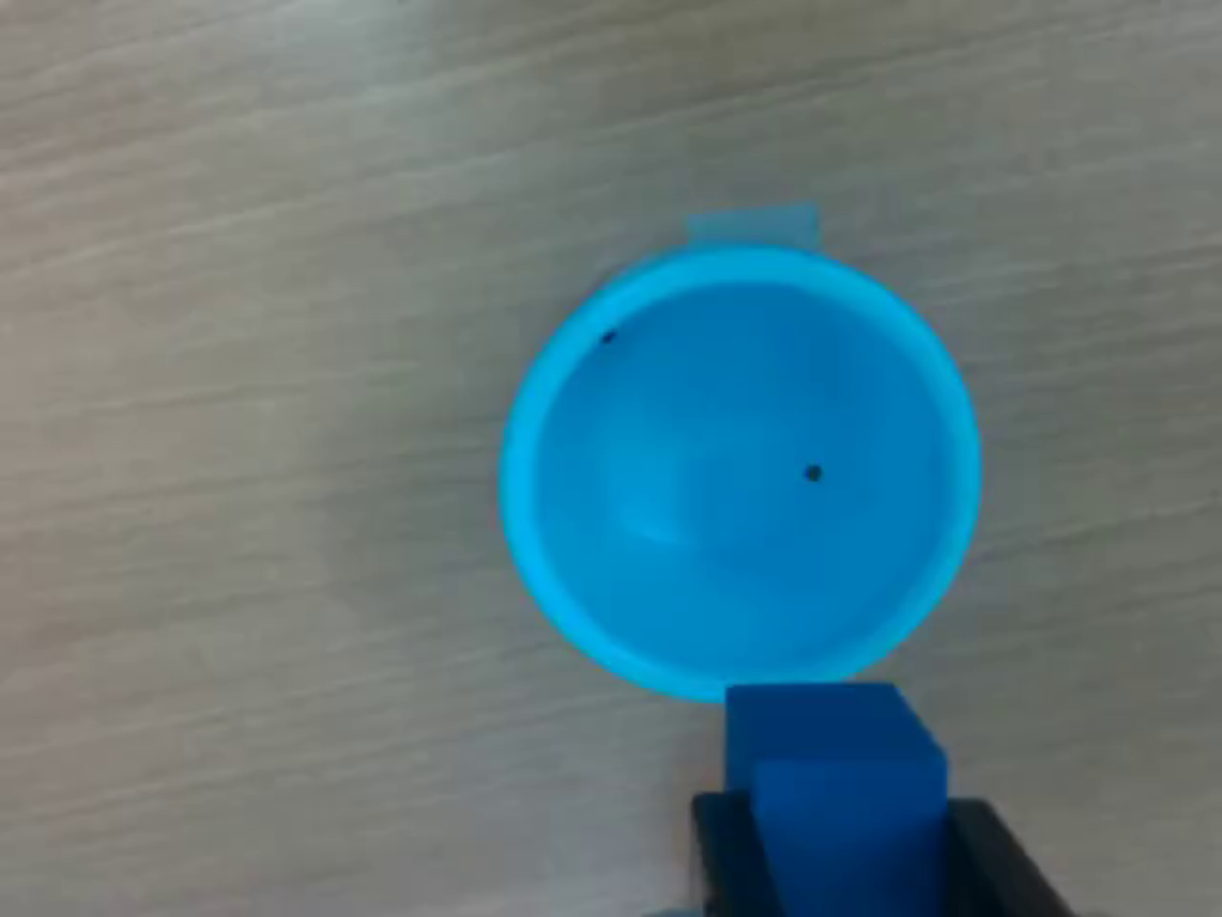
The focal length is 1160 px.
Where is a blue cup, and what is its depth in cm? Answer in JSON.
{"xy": [739, 459], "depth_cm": 31.5}
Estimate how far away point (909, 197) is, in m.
0.295
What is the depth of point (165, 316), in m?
0.305
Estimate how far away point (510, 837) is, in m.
0.356
